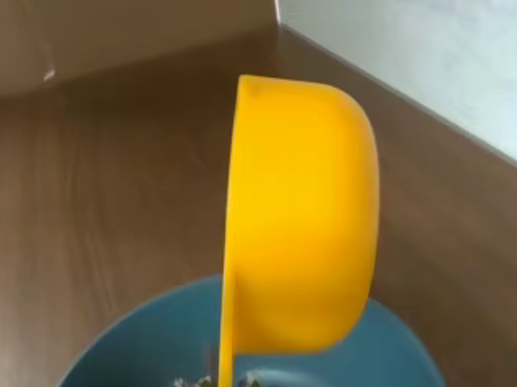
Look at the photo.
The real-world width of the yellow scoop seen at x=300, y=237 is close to 2.9 cm.
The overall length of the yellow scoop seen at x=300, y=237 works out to 5.6 cm.
